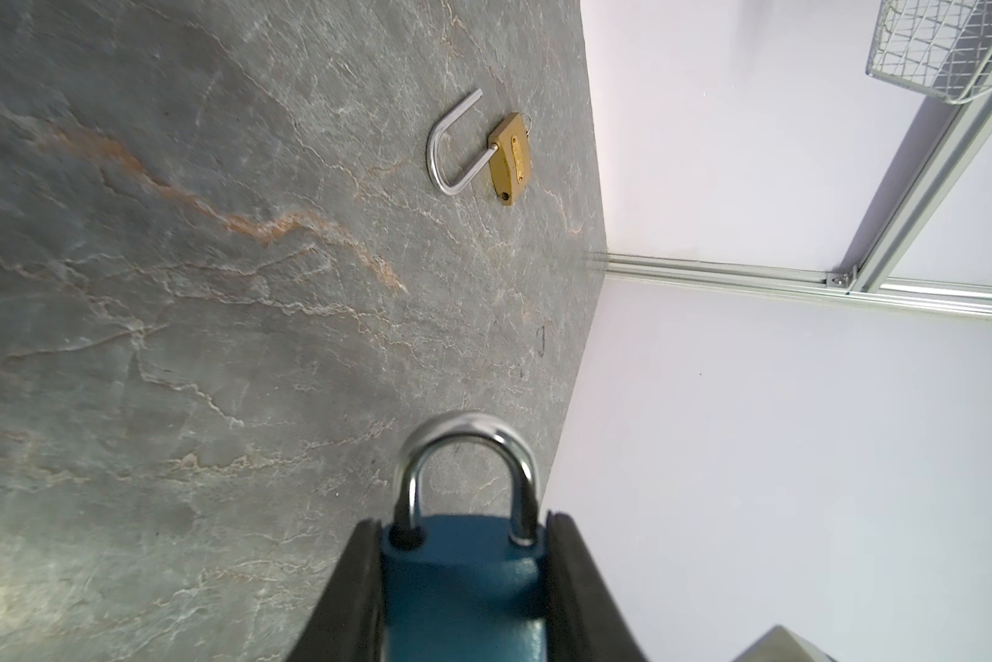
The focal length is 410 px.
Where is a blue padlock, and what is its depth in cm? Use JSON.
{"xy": [465, 603], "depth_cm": 7.8}
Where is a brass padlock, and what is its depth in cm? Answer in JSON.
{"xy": [509, 164], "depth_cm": 33.2}
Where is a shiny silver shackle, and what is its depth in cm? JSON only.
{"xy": [473, 427], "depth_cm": 9.3}
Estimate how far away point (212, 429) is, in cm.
16.9
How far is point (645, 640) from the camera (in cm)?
57.0
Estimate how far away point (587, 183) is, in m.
0.597
